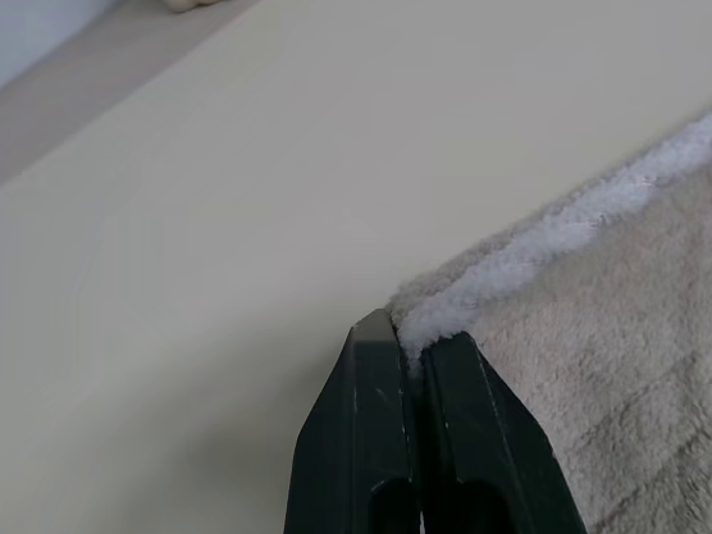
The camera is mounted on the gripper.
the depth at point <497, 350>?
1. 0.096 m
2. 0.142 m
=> 1
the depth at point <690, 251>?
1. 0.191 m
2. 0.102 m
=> 2
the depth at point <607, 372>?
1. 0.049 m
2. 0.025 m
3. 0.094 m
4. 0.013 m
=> 3
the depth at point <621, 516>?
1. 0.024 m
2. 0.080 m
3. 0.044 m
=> 2
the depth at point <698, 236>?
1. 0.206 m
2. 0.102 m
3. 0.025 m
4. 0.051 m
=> 2
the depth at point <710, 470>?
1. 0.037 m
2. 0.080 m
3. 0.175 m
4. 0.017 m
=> 2
